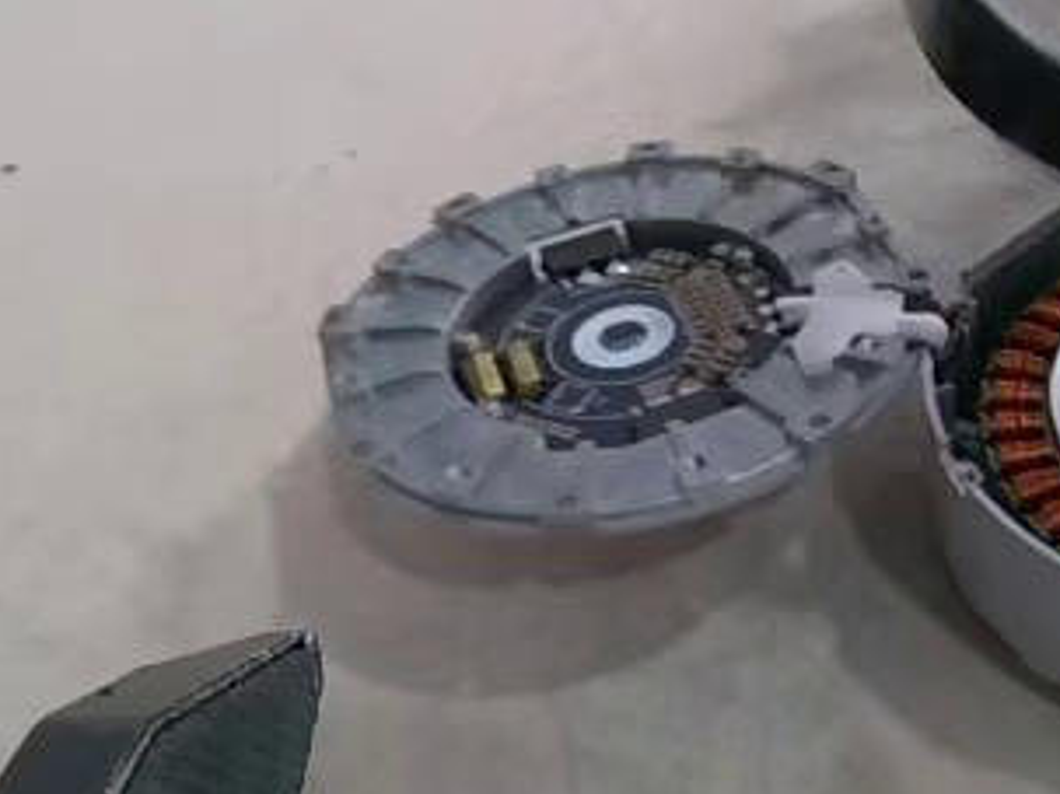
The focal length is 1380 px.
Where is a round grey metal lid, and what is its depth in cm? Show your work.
Position in the image: (631, 344)
Edges: (332, 419), (911, 269)
Apparent size = √((911 − 332)² + (419 − 269)²) = 598 px
Physical size ≈ 9.0 cm
Depth = focal length × physical size ÷ apparent size = 1380 × 9.0 ÷ 598 = 20.8 cm
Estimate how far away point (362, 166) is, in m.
0.316
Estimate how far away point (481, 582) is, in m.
0.225
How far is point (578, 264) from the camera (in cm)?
23.4
